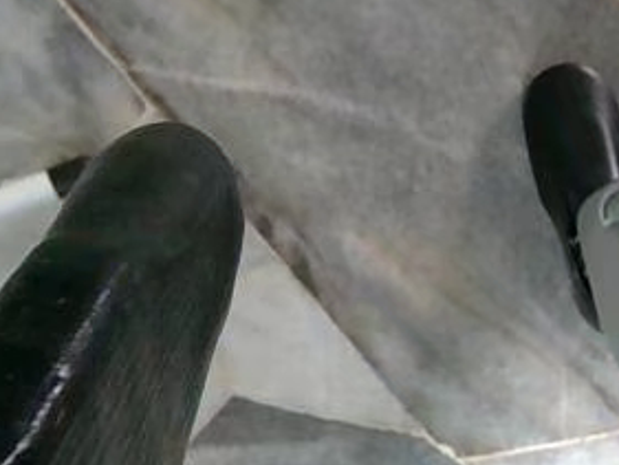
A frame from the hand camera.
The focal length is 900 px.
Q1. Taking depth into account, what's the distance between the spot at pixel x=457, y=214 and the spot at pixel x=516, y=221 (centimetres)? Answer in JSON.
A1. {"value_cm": 4.3}

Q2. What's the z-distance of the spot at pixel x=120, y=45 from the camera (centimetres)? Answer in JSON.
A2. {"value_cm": 66.9}

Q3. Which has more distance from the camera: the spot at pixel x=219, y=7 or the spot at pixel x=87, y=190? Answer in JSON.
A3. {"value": "spot at pixel x=219, y=7"}

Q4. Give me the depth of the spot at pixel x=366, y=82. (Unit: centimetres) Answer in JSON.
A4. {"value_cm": 63.7}

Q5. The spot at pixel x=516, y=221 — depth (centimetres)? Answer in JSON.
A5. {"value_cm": 63.5}

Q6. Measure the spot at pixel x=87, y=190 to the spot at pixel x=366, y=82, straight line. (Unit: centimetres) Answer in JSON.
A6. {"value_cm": 56.1}

